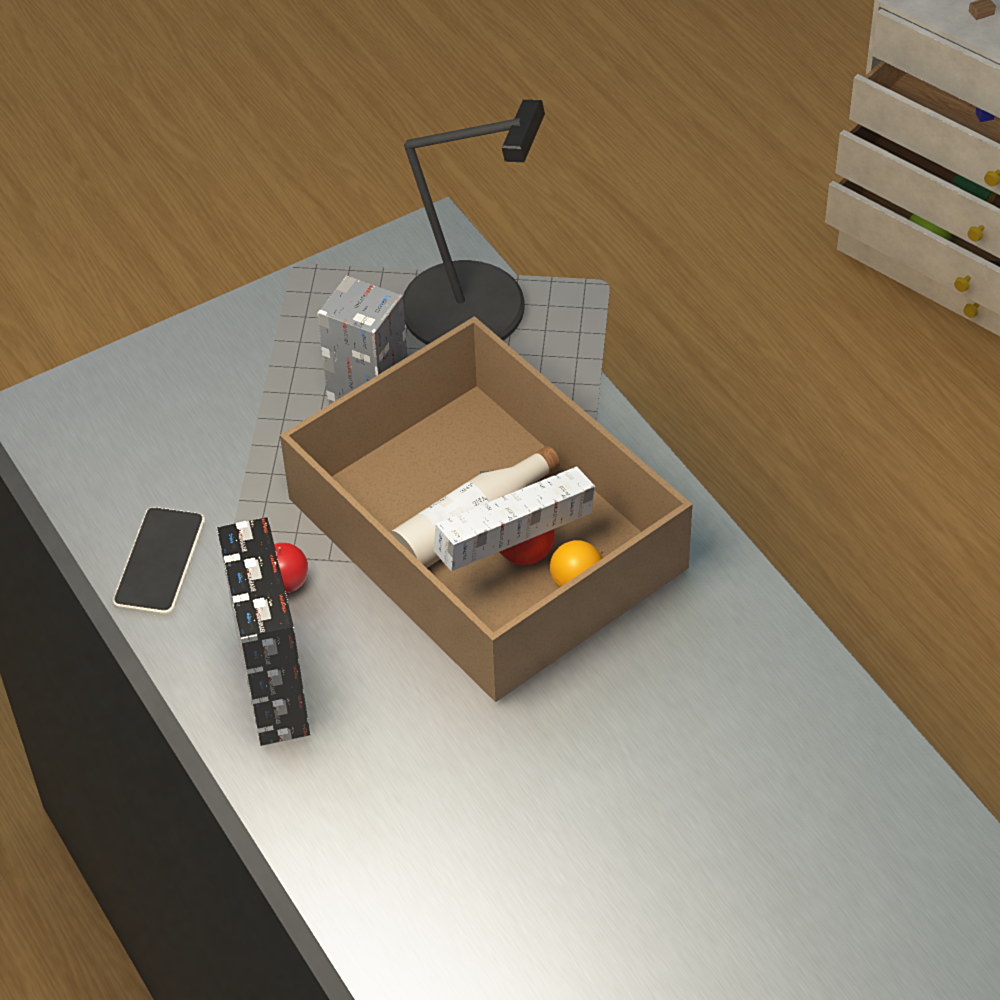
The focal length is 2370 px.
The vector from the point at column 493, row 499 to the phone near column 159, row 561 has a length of 0.41 meters.
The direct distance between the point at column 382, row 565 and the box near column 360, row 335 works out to 0.29 meters.
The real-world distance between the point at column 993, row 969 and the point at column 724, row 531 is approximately 0.65 meters.
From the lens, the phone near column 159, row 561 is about 2.86 meters away.
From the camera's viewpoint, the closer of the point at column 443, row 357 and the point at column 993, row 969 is the point at column 993, row 969.
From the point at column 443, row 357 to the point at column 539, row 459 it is 0.18 meters.
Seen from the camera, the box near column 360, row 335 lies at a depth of 2.85 meters.
